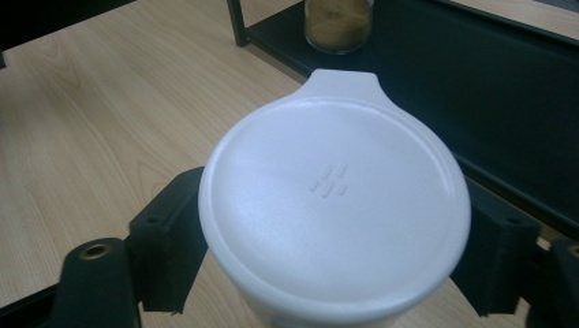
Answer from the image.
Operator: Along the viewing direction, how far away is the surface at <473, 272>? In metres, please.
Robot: 0.078
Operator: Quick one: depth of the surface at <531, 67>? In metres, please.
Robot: 0.296
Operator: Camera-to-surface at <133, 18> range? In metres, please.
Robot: 0.431
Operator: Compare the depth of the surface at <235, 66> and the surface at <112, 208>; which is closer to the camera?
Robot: surface at <112, 208>
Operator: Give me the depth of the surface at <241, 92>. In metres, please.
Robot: 0.319
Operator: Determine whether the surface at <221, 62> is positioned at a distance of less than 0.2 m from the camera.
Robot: No
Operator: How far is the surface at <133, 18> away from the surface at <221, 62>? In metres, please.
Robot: 0.190
